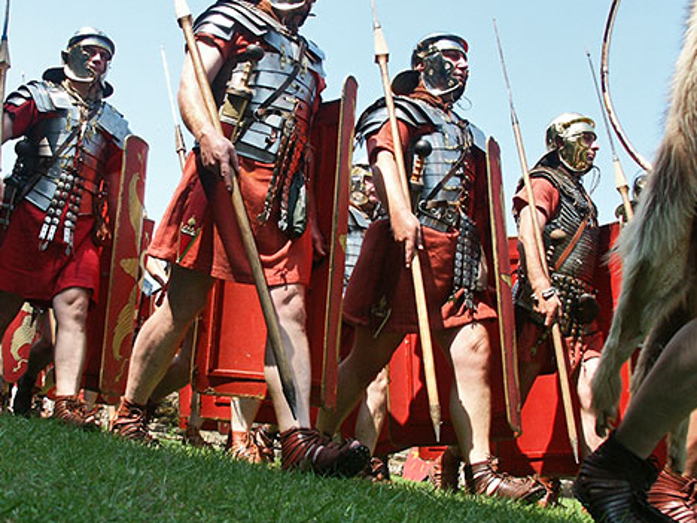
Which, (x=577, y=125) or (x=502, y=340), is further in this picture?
(x=577, y=125)

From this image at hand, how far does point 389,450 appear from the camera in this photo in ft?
21.8

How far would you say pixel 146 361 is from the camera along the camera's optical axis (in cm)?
414

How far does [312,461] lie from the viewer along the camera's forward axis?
11.5 ft

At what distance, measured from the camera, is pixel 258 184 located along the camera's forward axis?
4.06 meters

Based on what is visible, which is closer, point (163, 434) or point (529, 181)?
point (529, 181)

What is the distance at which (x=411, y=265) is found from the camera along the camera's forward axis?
4.63 meters

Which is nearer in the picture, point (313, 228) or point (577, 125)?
point (313, 228)

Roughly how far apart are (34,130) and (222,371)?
1741 mm

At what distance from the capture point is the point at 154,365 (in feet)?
13.6

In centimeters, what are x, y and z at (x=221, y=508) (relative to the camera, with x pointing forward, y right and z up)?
(215, -27, -53)

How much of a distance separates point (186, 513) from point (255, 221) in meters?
2.10

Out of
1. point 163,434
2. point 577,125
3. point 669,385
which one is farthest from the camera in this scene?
point 163,434

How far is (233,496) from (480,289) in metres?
3.05

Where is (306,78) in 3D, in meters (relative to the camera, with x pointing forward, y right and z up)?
(4.35, -0.19, 0.80)

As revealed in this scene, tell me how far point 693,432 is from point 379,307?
1824 mm

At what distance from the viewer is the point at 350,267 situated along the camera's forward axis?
7.94 metres

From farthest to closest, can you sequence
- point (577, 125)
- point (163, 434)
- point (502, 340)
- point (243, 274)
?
point (163, 434), point (577, 125), point (502, 340), point (243, 274)

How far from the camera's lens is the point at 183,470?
2770 millimetres

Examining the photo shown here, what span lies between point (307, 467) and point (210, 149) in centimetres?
118

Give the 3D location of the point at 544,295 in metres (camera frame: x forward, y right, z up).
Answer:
(5.60, 1.07, -0.19)

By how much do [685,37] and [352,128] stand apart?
184cm

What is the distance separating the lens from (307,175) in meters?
4.26
